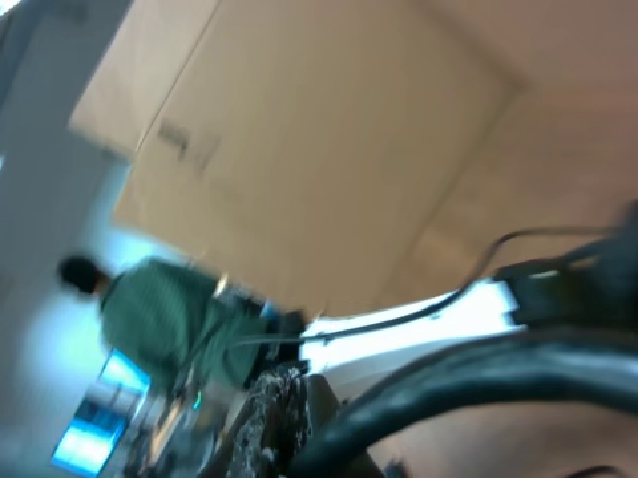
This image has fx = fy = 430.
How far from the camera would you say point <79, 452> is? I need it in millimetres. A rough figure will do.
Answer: roughly 2301 mm
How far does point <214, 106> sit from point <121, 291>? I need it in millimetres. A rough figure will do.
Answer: roughly 919 mm
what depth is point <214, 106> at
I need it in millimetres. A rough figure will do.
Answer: roughly 841 mm
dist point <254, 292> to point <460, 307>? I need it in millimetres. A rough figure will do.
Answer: roughly 709 mm
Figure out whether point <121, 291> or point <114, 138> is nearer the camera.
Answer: point <114, 138>
